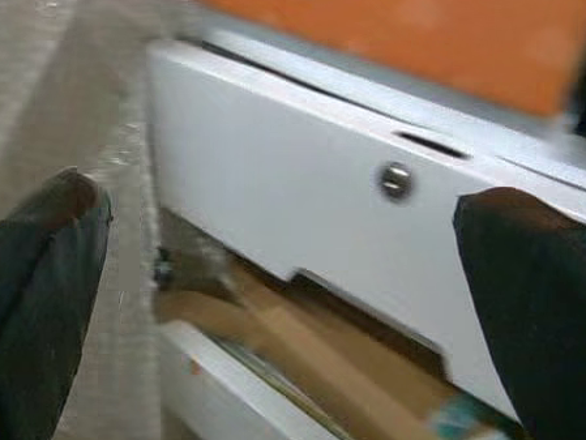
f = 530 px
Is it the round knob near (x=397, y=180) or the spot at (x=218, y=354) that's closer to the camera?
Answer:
the round knob near (x=397, y=180)
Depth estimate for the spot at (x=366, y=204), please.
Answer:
30.8 cm
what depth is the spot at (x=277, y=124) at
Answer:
31.7 cm
